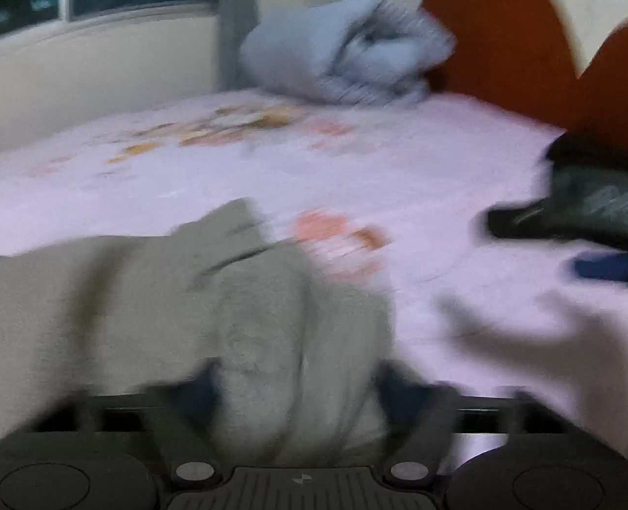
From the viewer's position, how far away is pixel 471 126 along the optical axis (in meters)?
0.881

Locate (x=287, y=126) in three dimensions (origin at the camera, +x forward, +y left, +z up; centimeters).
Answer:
(71.3, 5.2, 26.1)

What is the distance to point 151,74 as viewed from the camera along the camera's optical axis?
4.678ft

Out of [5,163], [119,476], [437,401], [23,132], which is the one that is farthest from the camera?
[23,132]

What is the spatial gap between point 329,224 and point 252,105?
758 millimetres

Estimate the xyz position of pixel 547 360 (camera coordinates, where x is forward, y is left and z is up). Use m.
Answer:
(0.207, -0.162, -0.070)

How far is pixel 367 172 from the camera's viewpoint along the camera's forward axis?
0.490 metres

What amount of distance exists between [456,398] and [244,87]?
1.790 metres

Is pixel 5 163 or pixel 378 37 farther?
pixel 378 37

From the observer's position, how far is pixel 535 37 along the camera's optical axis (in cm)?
75.8

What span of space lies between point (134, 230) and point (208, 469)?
32.5 centimetres

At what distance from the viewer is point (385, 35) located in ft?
2.949

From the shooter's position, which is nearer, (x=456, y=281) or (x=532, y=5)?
(x=456, y=281)

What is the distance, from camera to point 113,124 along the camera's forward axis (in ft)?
2.743

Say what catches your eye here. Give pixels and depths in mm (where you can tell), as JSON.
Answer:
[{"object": "pink flowered sheet", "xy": [352, 160], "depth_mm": 532}, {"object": "red headboard", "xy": [498, 29], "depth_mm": 836}, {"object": "grey pants", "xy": [83, 302]}]

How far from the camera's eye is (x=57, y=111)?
1221 millimetres

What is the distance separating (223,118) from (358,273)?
0.656 meters

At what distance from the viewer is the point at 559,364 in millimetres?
203
